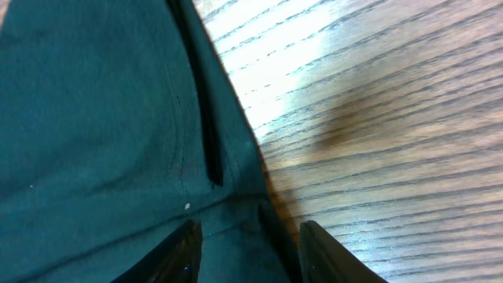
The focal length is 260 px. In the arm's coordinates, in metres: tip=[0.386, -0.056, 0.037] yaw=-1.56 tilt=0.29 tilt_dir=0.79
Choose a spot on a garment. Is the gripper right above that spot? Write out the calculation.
Garment: at (130, 159)
Going straight down, the gripper lands at: (266, 187)
Gap right in the picture ≈ -0.080 m
Gap up in the picture ≈ 0.011 m
Picture right, in the arm's axes = (cos(yaw), sin(yaw)) = (cos(-1.56), sin(-1.56)) = (0.011, -1.000)
Picture up, in the arm's axes = (-sin(yaw), cos(yaw)) = (1.000, 0.011)
Move = gap right × picture right + gap up × picture up = -0.080 × (0.011, -1.000) + 0.011 × (1.000, 0.011) = (0.010, 0.080) m
New position = tip + move = (0.386, -0.056) + (0.010, 0.080) = (0.396, 0.024) m
Distance to move = √(0.010² + 0.080²) = 0.081 m
Lined up (within 0.02 m)? 0.081 ≥ 0.02, so no
